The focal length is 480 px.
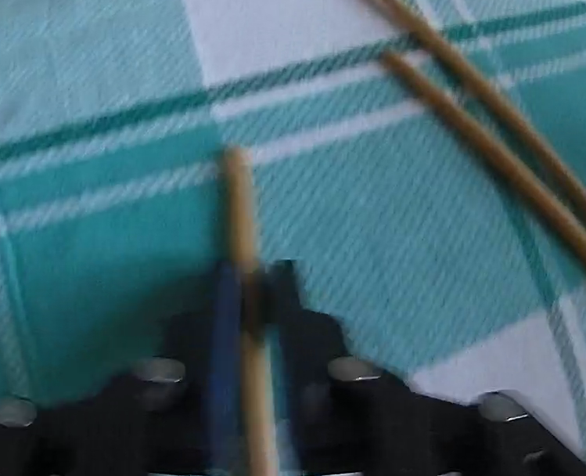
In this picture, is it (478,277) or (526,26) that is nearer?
(478,277)

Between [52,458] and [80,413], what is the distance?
1.0cm

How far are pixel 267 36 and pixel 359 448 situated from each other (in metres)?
0.12

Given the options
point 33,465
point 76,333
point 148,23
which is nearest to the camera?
point 33,465

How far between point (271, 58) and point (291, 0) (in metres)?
0.03

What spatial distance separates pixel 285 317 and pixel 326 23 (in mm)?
102

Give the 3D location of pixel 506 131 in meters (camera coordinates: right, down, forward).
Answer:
(0.072, -0.033, 0.148)

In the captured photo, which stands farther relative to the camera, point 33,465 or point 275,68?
point 275,68

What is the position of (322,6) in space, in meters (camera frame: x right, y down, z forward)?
(0.011, -0.078, 0.152)

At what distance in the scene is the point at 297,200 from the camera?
0.14 m

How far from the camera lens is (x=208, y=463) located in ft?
0.24

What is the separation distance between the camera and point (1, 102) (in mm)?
133

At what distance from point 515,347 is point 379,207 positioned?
61mm

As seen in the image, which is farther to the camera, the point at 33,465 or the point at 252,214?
the point at 252,214

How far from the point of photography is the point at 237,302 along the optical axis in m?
0.11

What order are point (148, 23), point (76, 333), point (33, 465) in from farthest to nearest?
point (148, 23)
point (76, 333)
point (33, 465)

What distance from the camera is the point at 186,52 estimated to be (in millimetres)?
143

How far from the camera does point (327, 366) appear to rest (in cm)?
8.8

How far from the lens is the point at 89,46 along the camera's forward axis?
5.52 inches

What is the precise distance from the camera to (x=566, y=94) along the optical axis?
0.16 meters

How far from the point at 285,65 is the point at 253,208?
0.05 m

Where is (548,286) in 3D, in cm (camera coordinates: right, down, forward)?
(8.1, 1.8, 13.8)

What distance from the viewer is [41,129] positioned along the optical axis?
5.22 inches
